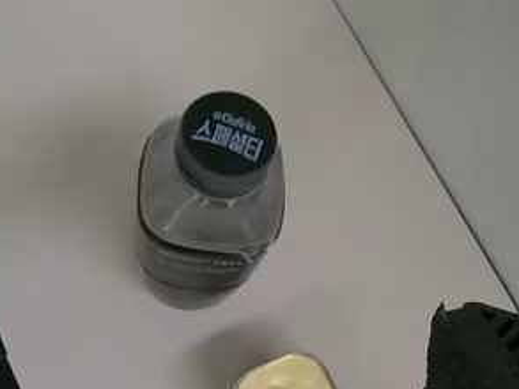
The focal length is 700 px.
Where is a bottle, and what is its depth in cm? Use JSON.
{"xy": [209, 179], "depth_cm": 27.1}
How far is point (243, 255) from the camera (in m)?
0.313
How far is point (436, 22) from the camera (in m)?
0.421
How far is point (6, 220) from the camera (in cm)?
41.6
